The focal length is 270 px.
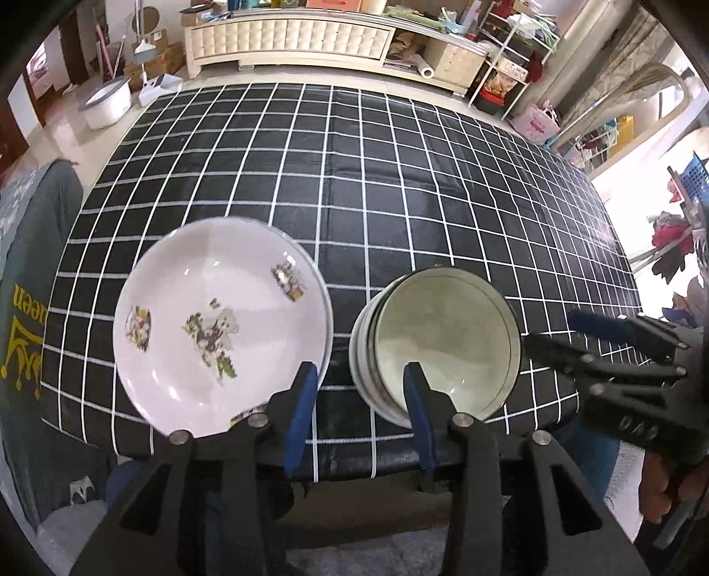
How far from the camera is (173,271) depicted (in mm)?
215

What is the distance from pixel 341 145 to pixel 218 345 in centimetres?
30.0

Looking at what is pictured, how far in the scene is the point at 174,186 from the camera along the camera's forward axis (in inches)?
10.27

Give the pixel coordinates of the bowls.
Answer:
[443, 341]

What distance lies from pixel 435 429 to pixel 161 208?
344 millimetres

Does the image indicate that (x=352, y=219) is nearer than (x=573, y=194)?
Yes

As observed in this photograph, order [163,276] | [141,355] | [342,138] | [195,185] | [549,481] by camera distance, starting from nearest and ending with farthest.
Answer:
[549,481], [141,355], [163,276], [195,185], [342,138]

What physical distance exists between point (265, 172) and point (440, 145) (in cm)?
28.4

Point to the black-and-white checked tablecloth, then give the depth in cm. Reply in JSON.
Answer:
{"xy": [443, 200], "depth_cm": 33.8}

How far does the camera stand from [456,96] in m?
1.349

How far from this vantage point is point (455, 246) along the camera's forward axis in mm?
314

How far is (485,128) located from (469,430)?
61.2 centimetres

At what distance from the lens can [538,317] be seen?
31.0 cm

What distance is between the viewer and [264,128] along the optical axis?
322mm

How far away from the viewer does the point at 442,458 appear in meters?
0.063

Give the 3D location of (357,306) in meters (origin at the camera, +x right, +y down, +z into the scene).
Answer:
(-0.001, 0.009, 0.260)

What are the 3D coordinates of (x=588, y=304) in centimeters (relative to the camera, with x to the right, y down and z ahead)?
(40.6, 1.2, 35.3)

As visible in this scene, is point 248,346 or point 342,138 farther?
point 342,138

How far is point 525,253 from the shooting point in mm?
344
